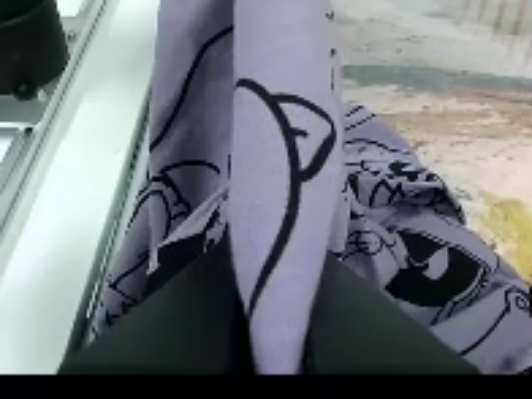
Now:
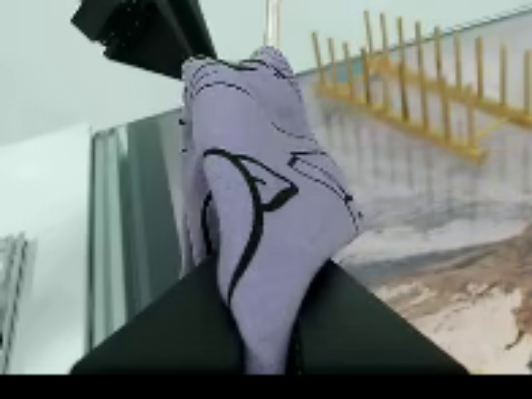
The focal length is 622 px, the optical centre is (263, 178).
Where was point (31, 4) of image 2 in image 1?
out of view
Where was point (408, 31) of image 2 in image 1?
out of view
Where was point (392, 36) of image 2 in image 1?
out of view
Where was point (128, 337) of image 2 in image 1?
on the gripper
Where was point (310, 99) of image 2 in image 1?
out of view
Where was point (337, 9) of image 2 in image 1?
out of view
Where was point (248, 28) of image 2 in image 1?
out of view
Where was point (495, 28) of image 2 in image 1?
out of view
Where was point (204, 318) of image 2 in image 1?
on the gripper
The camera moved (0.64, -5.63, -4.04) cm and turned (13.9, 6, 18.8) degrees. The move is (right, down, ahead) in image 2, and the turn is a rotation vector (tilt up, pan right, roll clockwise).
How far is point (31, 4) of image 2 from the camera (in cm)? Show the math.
In image 1: out of view, so can't triangulate
Depth by eye ≈ 99.9 cm
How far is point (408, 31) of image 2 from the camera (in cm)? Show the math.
In image 1: out of view, so can't triangulate
Depth by eye ≈ 117.4 cm
